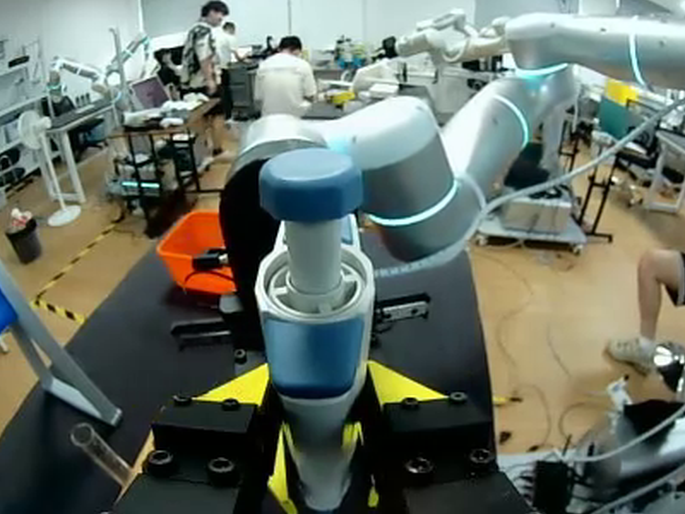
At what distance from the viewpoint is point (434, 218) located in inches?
13.10

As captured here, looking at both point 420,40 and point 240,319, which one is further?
point 420,40

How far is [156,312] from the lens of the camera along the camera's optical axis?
586mm

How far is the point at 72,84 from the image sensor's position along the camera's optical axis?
10.660ft

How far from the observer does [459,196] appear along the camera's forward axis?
0.34m

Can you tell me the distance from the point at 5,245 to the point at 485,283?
3.53 metres

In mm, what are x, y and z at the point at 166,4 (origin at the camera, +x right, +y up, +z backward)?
(-2805, 4081, -4338)

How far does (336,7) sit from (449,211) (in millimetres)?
5005

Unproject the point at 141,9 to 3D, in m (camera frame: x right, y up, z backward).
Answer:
(-3.352, 4.147, -4.376)

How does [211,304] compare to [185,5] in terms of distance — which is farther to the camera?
[185,5]

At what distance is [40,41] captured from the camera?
2.74 meters

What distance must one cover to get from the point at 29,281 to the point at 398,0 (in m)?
5.19

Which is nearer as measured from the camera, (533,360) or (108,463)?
(108,463)

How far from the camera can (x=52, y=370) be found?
1.459ft

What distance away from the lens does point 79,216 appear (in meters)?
2.41

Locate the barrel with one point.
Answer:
(317, 350)

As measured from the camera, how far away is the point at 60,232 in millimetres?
2216

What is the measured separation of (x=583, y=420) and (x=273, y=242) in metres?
1.53
